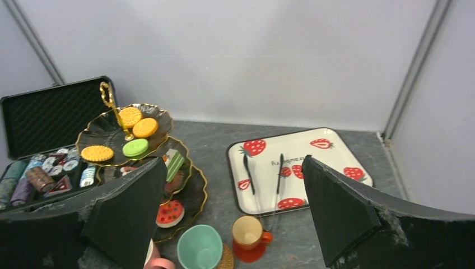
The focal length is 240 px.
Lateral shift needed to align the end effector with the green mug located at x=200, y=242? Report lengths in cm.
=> 7.3 cm left
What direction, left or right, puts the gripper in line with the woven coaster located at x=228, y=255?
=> left
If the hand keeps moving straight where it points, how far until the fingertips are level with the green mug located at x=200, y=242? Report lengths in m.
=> 0.062 m
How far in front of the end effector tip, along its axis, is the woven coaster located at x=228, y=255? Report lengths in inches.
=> 1.7 in
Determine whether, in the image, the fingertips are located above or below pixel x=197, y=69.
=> below
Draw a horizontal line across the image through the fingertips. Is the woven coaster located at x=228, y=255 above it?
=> no
